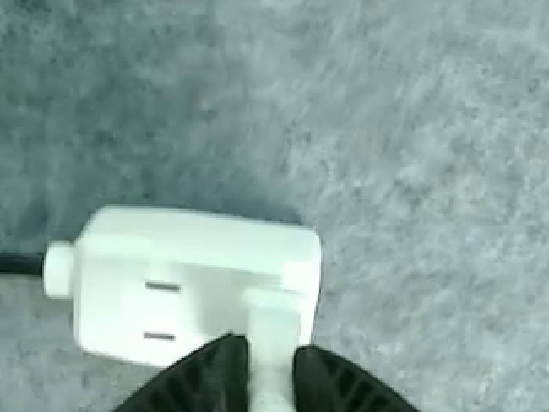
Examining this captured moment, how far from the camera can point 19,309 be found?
0.171 meters

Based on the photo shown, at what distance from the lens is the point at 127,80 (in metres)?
0.157

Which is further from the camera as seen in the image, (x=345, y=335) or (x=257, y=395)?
(x=345, y=335)

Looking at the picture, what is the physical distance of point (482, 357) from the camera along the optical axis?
169 mm

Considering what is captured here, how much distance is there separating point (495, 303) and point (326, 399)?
66mm

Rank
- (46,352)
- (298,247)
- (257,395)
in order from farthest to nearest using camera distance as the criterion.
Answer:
1. (46,352)
2. (298,247)
3. (257,395)

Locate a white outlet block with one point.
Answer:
(193,282)

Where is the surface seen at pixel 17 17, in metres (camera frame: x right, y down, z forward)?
(-0.050, -0.037, 0.155)

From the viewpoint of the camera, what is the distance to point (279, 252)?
0.151m

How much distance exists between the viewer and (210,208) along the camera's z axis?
0.538ft

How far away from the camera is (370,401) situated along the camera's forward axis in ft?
0.371

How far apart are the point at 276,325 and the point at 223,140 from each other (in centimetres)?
4.3

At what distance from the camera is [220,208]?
16.4 centimetres

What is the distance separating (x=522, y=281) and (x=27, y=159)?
0.109 m

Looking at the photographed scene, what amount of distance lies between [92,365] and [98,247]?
0.110 feet

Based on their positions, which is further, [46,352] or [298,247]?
[46,352]

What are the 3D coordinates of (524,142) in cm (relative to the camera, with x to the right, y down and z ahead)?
(5.2, -1.3, 15.6)

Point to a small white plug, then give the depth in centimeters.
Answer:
[271, 325], 13.7 centimeters

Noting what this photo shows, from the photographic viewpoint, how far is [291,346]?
0.134 metres
